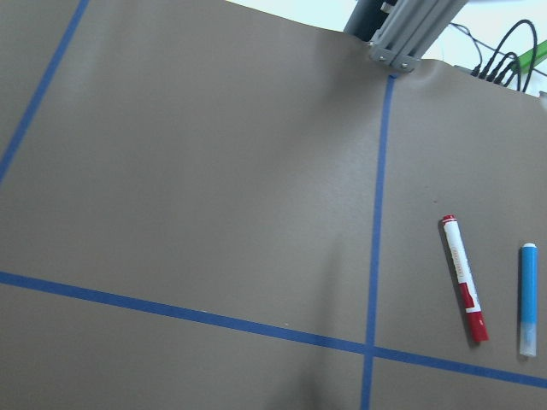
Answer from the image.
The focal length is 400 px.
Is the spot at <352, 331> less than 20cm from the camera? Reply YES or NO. NO
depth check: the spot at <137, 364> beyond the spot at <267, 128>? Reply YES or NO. NO
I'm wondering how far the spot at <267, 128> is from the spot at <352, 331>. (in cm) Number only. 24.7
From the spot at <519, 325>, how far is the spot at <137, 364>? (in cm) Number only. 41.6
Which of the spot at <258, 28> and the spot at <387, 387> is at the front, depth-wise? spot at <387, 387>
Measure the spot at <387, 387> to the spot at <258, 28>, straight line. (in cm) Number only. 45.2
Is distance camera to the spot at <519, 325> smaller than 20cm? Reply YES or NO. NO
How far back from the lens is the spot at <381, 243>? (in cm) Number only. 45.1
